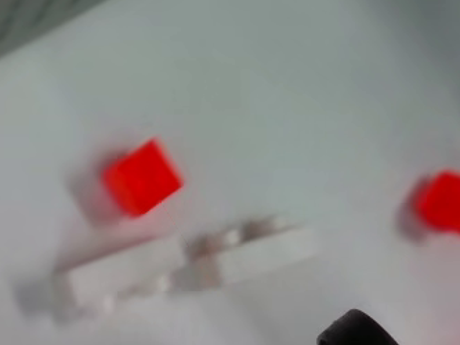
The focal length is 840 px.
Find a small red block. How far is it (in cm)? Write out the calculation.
Pixel: (141, 178)
Endpoints: (113, 198), (169, 163)
Span in pixels = √((169 − 113)² + (198 − 163)²) = 66 px
Actual span ≈ 1.9 cm
Depth = focal length × actual span / span in pixels = 840 × 1.9 / 66 = 24.2 cm
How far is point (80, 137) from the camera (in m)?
0.240
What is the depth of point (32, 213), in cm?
23.1
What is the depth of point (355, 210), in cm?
26.5
